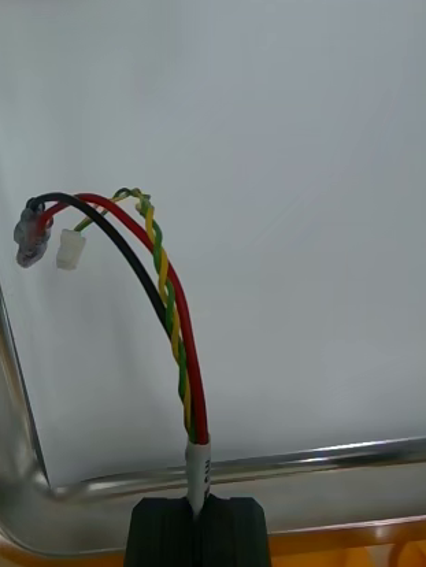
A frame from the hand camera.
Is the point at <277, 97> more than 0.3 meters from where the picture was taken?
No
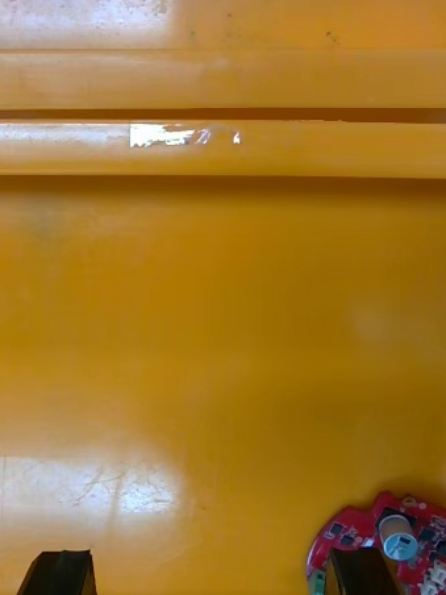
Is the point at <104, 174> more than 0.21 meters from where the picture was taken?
No
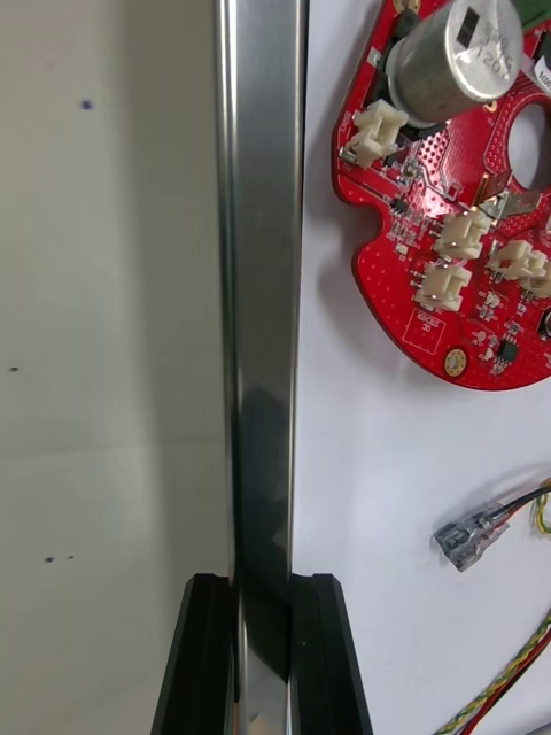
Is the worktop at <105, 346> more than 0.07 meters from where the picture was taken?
Yes
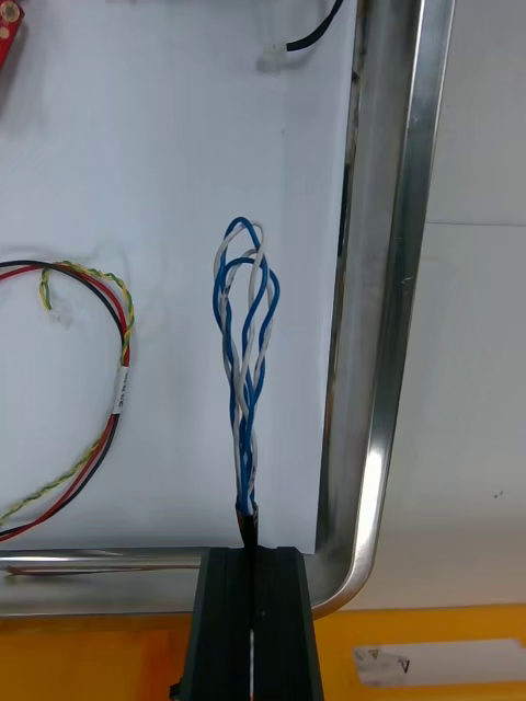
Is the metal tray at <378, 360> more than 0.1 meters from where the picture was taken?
Yes
